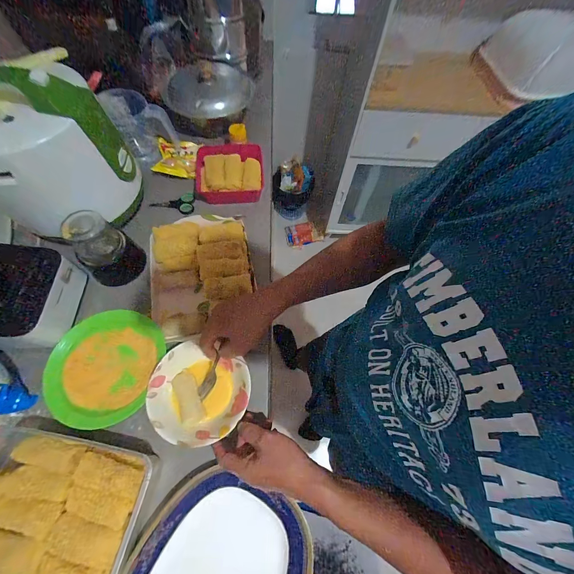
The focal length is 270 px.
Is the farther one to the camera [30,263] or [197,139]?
[197,139]

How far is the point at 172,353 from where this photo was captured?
0.481 m

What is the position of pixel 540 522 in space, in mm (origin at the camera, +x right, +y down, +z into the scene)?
(157, 146, 166)

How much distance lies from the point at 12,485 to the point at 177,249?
16.87 inches

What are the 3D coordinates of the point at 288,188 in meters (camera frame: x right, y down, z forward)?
(0.010, -0.561, 1.523)

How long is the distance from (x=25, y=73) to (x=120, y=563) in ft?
2.267

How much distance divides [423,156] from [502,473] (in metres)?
1.197

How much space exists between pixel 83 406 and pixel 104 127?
0.499m

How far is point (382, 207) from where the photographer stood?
1374mm

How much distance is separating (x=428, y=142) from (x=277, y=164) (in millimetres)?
724

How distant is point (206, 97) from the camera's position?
71.5 centimetres

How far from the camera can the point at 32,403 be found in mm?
475

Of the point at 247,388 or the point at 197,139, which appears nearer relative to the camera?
the point at 247,388

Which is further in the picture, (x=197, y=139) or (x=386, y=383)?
(x=197, y=139)

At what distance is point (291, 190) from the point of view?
1.535 meters

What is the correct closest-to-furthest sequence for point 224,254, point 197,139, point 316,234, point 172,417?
point 172,417 → point 224,254 → point 197,139 → point 316,234

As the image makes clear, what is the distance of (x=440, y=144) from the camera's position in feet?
3.441

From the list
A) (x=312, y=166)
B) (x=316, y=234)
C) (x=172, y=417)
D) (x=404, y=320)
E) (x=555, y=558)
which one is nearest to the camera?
(x=555, y=558)

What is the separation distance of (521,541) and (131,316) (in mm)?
591

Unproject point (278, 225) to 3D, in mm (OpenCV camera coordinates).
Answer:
(-48, -368, 1611)

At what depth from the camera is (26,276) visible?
471 millimetres

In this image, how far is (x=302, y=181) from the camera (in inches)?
59.93

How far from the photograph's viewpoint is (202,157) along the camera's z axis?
26.81 inches
